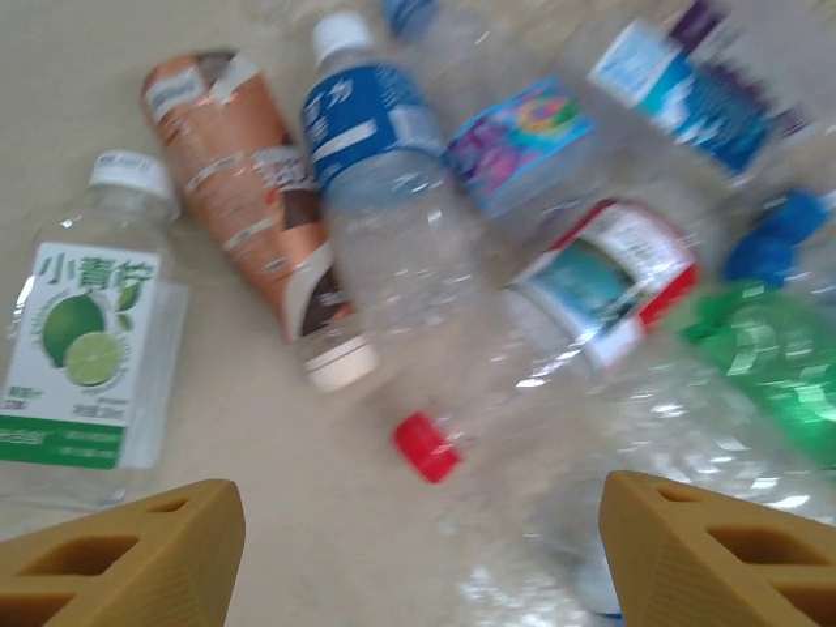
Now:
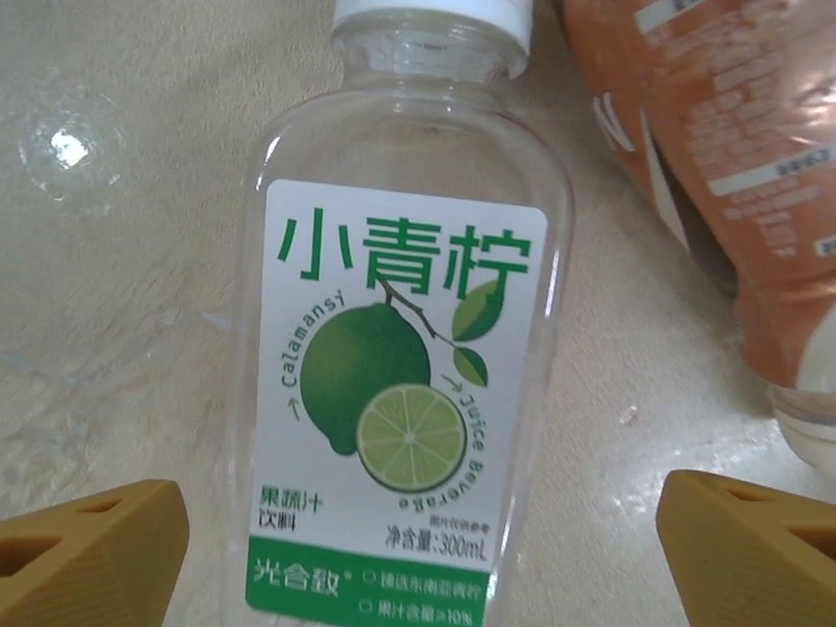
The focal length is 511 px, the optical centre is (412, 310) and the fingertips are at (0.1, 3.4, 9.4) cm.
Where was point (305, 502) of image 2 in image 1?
[33, 394]
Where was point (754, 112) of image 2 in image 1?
[222, 217]
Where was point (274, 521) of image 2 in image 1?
[15, 405]
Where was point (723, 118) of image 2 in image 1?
[215, 220]
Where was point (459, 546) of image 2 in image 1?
[111, 413]
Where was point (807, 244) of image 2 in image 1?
[261, 268]
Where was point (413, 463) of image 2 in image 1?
[92, 370]
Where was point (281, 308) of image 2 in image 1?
[37, 297]
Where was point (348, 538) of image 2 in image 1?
[53, 412]
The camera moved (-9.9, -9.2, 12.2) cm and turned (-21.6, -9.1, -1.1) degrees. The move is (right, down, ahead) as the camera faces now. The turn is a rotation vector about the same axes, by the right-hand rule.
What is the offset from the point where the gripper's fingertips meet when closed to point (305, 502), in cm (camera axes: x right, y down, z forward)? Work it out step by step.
Match in image 1: (33, 394)
Lens distortion: small
Without the rotation = (33, 394) rotated by (21.6, 9.1, 1.1) degrees = (144, 194)
Parallax in y = 194 - 502 = -308 px
Pixels from centre = 194 - 310 = -116 px
Depth = (focal length * move down - pixels from centre * move ahead) / parallax = (511 * (-9.2) - (-116) * 12.2) / (-308) = (-4701.2 - (-1415.2)) / (-308) = -3286 / (-308) = 10.7 cm
Right of the camera = (x - centre x) * depth / focal length = (305 - 412) * 10.7 / 511 = -2.2 cm
Down from the camera = (y - centre y) * depth / focal length = (502 - 310) * 10.7 / 511 = 4.0 cm
From the fingertips = (right, down, depth) - fingertips = (-2.2, 4.0, 10.7) - (0.1, 3.4, 9.4) = (-2.3, 0.6, 1.3) cm
Between the fingers? maybe
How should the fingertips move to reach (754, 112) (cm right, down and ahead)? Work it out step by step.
Match in image 1: (222, 217)
Lens distortion: small
Without the rotation = (222, 217) rotated by (21.6, 9.1, 1.1) degrees = (293, -1)
Parallax in x = 293 - 754 = -461 px
Pixels from centre = 293 - 412 = -119 px
Depth = (focal length * move right - pixels from centre * move ahead) / parallax = (511 * (-9.9) - (-119) * 12.2) / (-461) = (-5058.9 - (-1451.8)) / (-461) = -3607.1 / (-461) = 7.8 cm
Right of the camera = (x - centre x) * depth / focal length = (754 - 412) * 7.8 / 511 = 5.2 cm
Down from the camera = (y - centre y) * depth / focal length = (112 - 310) * 7.8 / 511 = -3.0 cm
From the fingertips = (right, down, depth) - fingertips = (5.2, -3.0, 7.8) - (0.1, 3.4, 9.4) = (5.1, -6.4, -1.6) cm
Between the fingers? no
